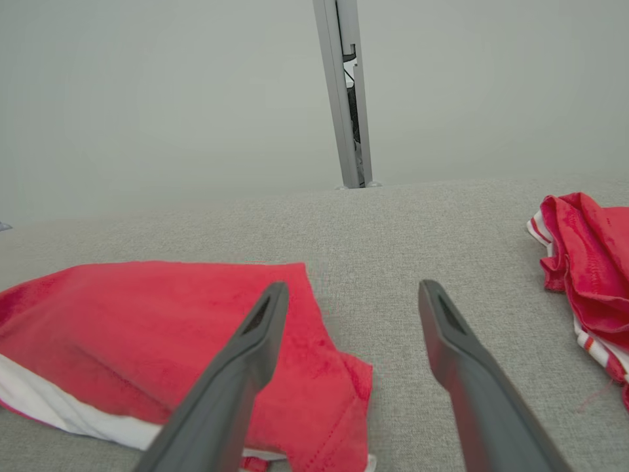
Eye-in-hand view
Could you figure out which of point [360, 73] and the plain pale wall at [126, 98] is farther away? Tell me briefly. Probably the plain pale wall at [126, 98].
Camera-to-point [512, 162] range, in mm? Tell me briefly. Estimated at 648 millimetres.
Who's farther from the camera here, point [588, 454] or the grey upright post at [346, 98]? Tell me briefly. the grey upright post at [346, 98]
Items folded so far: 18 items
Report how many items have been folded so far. 18 items
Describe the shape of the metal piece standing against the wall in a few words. Long, narrow and straight
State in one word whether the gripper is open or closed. Open
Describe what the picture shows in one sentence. Two dark gripper fingers reach over a grey textured surface with red and white cloth lying on the left and right, in front of a pale wall with a grey metal post.
